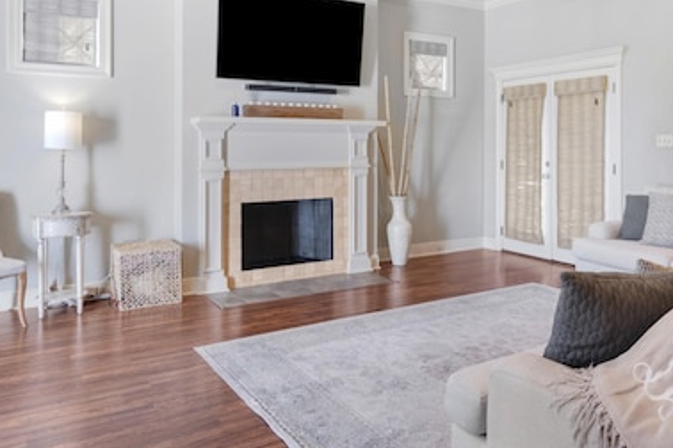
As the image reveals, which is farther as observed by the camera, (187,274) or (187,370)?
(187,274)

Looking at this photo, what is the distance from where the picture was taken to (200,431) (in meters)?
2.81

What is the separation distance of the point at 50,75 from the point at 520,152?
480 cm

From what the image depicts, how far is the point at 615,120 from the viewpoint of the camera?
216 inches

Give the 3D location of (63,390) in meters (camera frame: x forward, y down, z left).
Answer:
(3.29, 0.85, 1.40)

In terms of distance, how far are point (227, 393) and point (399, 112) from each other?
4.10 metres

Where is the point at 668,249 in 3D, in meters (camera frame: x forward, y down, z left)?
(4.38, 0.20, -2.60)

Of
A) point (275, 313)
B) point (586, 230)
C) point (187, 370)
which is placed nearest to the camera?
point (187, 370)

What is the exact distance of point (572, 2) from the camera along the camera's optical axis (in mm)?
5779

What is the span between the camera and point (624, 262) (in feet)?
14.7

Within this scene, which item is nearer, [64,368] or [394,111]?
[64,368]

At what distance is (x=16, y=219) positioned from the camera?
16.0ft

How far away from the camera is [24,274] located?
14.4 feet

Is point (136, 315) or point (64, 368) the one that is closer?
point (64, 368)

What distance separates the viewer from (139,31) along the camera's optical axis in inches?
200

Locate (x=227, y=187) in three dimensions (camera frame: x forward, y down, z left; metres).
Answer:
(5.30, -0.34, 0.96)

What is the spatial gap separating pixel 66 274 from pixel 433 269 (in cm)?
333

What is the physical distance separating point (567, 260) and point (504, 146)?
156cm

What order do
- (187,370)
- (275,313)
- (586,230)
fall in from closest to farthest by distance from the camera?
(187,370), (275,313), (586,230)

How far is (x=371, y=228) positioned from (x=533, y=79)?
8.28 feet

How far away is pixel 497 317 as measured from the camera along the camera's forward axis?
4.32 meters

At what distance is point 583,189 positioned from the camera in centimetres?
590

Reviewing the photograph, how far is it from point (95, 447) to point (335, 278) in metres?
3.18
